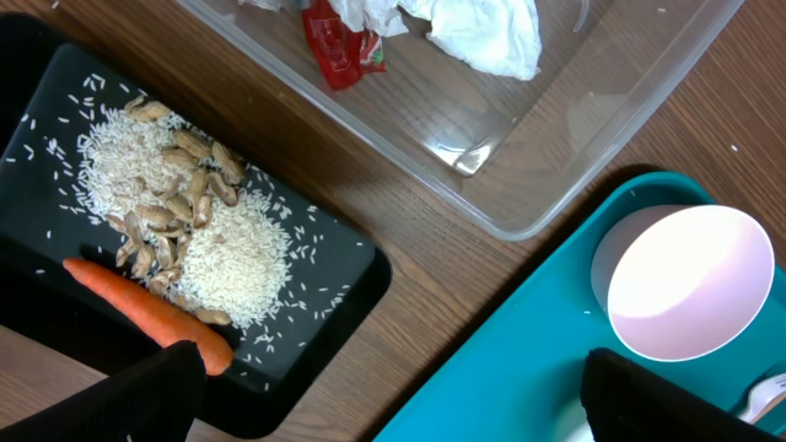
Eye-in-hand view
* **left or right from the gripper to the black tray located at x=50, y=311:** left
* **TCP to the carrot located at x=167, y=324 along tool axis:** 154 millimeters
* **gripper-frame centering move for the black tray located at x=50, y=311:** 244 millimeters left, 109 millimeters down
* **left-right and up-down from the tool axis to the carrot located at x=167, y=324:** 165 millimeters left, 122 millimeters down
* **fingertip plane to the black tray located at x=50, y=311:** 153 millimeters
